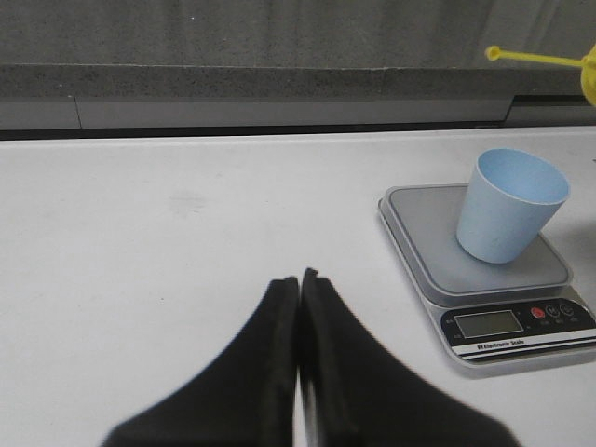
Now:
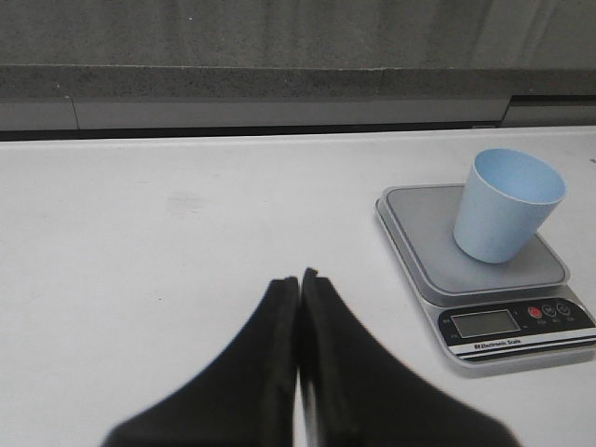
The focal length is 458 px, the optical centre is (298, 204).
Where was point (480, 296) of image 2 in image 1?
[483, 296]
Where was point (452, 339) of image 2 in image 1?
[455, 339]
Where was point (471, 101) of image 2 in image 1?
[474, 101]
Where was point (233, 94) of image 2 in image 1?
[235, 94]
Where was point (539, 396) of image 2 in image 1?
[542, 396]
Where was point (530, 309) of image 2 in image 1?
[533, 310]
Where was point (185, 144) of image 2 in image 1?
[188, 144]
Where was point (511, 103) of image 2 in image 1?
[514, 103]
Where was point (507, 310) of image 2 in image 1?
[510, 310]
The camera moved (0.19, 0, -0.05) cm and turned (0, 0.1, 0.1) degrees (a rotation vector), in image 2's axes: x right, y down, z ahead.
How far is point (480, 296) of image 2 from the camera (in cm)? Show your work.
In image 1: (483, 296)
Lens distortion: small
With the camera's turn undone = (483, 296) rotated by (0, -0.1, -0.1) degrees = (482, 296)
Disparity in x = 482 - 480 = 2 px, too small to triangulate
Estimated depth: about 39.3 cm
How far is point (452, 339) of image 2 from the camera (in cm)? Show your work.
In image 1: (455, 339)
Lens distortion: small
With the camera's turn undone = (455, 339) rotated by (0, -0.1, -0.1) degrees = (454, 339)
Disparity in x = 454 - 452 = 2 px, too small to triangulate
Estimated depth: about 37.0 cm
